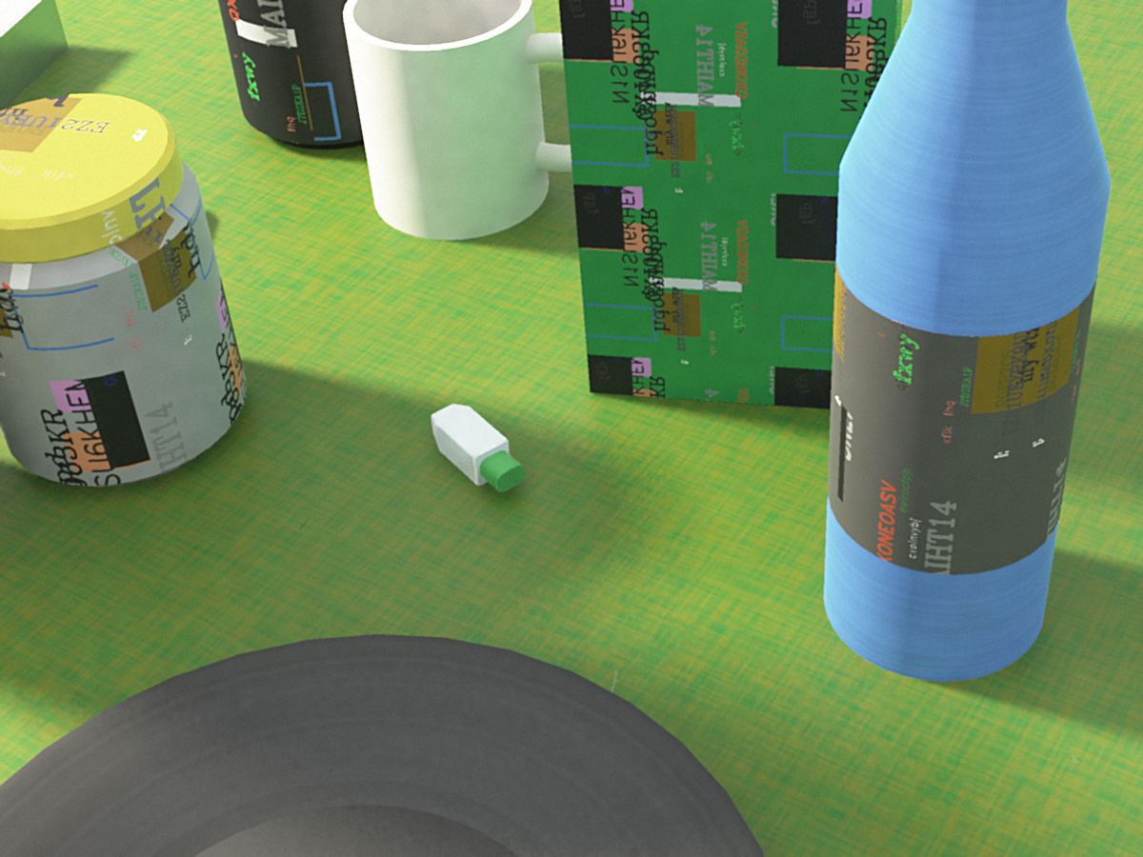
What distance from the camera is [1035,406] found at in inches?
15.87

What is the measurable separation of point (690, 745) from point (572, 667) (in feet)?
0.137

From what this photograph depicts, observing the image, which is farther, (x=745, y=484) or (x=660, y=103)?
(x=745, y=484)

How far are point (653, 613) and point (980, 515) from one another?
105mm

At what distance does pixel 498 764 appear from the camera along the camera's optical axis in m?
0.437

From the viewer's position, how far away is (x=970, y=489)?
41.6 cm

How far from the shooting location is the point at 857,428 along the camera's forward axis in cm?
42.3

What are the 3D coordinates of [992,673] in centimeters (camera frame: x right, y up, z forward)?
(11.2, -6.5, 46.1)

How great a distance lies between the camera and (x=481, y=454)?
1.721 ft

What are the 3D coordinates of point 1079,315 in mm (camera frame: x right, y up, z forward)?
(115, 26, 395)

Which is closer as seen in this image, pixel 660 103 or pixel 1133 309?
pixel 660 103

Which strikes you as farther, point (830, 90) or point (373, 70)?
point (373, 70)

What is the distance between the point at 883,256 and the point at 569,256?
0.814 feet

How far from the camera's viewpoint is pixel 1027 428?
0.407 meters

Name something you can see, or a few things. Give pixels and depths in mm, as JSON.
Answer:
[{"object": "mug", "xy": [453, 112], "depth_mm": 601}, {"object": "plug", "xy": [475, 448], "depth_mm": 526}]

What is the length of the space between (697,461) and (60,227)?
198 millimetres

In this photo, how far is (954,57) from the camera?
1.180 ft

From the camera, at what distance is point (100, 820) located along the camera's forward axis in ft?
1.412
